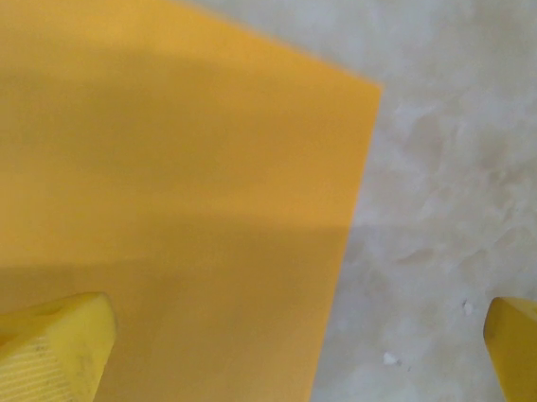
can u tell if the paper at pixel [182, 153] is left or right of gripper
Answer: left
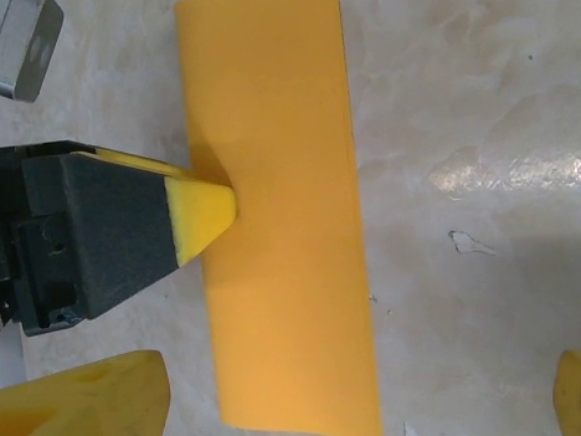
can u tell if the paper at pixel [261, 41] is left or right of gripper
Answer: left
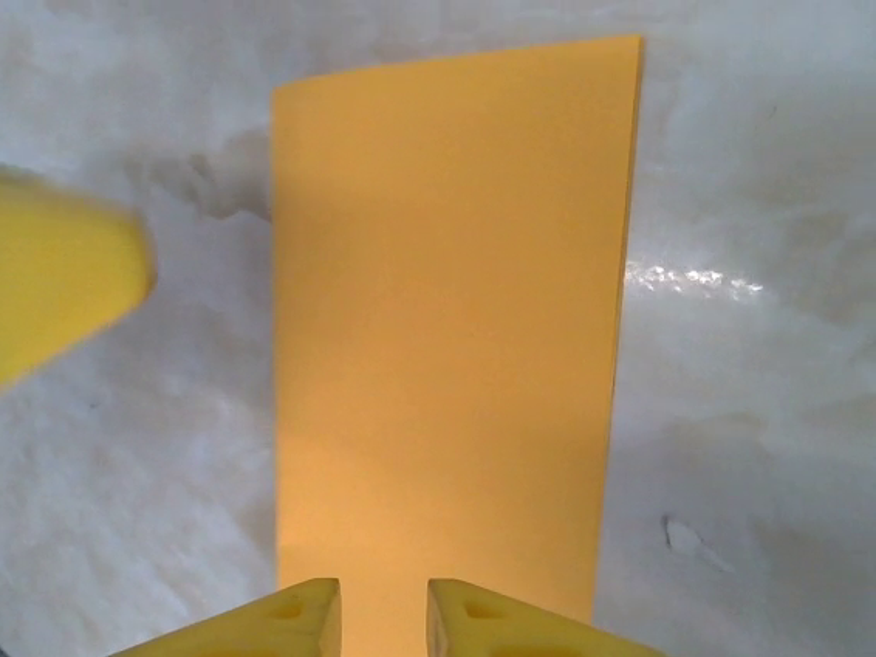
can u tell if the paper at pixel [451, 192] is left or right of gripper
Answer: right
